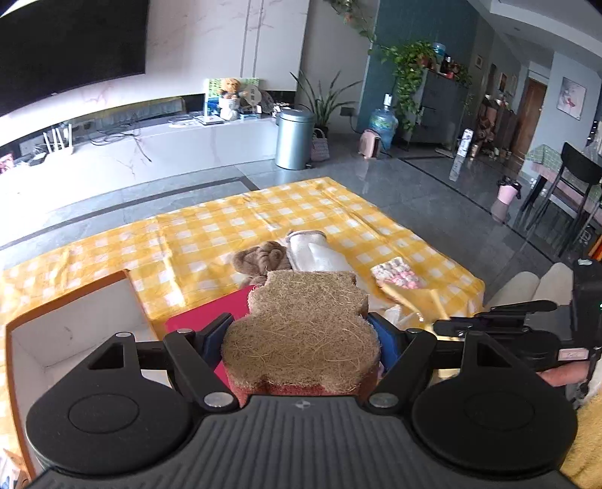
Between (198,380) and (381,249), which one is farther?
(381,249)

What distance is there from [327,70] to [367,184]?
1071 millimetres

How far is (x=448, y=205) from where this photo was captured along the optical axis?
181.6 cm

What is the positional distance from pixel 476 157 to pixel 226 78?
3554mm

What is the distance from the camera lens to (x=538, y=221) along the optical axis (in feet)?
6.357

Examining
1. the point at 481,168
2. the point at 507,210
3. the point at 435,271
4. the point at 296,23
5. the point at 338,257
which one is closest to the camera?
the point at 338,257

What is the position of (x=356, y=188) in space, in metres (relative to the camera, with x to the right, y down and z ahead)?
(0.350, -0.408, 1.774)

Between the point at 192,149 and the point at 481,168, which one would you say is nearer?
the point at 192,149

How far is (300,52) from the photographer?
1.743 m

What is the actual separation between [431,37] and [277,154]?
230.1 centimetres

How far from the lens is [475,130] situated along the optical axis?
11.332ft

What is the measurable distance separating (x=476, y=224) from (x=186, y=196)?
1855 millimetres

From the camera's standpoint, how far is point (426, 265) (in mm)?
567

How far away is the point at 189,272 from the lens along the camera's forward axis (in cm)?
46.0

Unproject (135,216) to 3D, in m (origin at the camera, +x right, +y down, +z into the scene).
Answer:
(-0.844, -0.174, 1.236)

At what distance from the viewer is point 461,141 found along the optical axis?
3.223 metres

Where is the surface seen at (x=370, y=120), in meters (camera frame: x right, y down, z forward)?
(0.663, -1.286, 2.499)

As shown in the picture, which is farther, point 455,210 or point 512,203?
point 512,203

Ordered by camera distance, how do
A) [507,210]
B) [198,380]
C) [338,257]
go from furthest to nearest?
[507,210], [338,257], [198,380]

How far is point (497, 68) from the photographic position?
9.785ft

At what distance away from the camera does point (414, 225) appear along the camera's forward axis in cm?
151.0

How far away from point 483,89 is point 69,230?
5202 mm

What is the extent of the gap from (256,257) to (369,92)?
2.488 m
